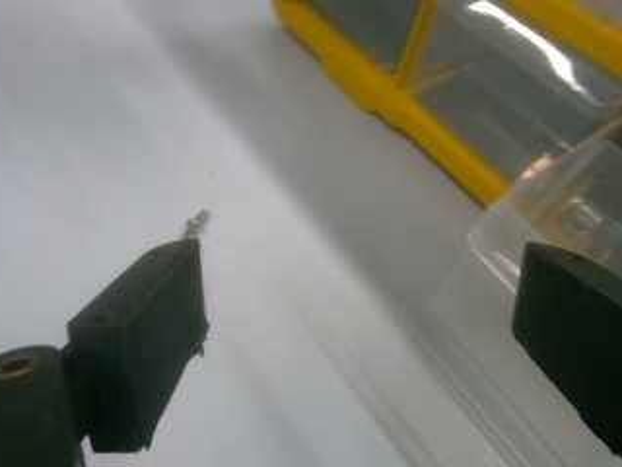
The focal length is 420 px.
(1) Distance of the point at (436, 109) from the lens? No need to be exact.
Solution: 0.27 meters
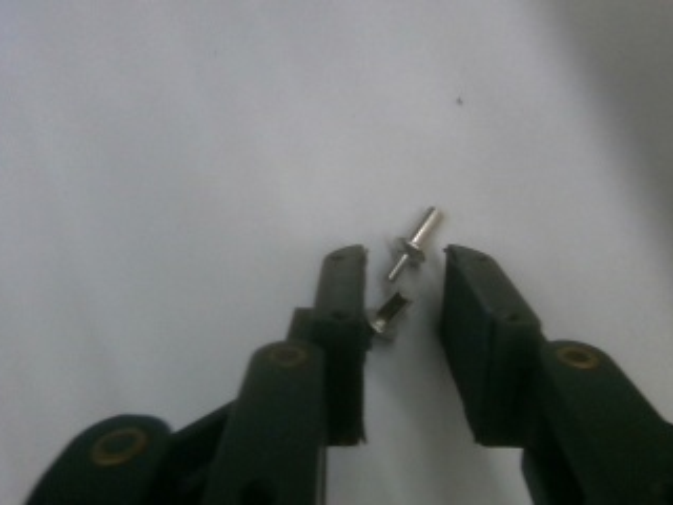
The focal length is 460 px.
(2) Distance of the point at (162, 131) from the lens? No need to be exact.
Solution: 0.12 meters
